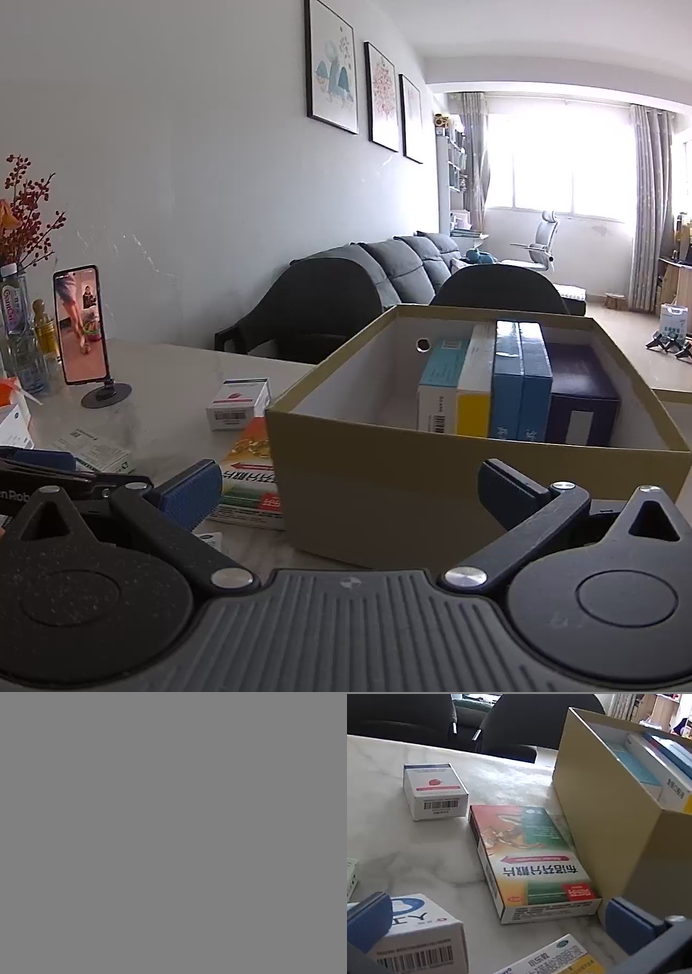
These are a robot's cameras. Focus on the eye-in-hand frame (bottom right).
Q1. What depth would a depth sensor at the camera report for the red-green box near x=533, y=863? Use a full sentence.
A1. The z-distance from the camera to the red-green box near x=533, y=863 is 28.5 centimeters.

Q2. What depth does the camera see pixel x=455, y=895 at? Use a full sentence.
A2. From where the picture was taken, pixel x=455, y=895 is about 26.6 centimeters away.

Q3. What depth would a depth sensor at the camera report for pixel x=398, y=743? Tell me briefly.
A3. Looking through the camera, pixel x=398, y=743 is about 50.0 centimeters away.

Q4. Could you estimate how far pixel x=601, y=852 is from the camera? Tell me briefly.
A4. The z-distance from the camera to pixel x=601, y=852 is 28.5 centimeters.

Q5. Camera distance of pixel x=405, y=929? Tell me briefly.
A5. The picture puts pixel x=405, y=929 at a depth of 14.1 centimeters.

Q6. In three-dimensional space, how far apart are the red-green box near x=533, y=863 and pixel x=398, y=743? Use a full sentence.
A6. The straight-line distance between the red-green box near x=533, y=863 and pixel x=398, y=743 is 34.3 centimeters.

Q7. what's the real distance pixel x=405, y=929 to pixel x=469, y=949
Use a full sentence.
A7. Measured point to point, pixel x=405, y=929 and pixel x=469, y=949 are 9.3 centimeters apart.

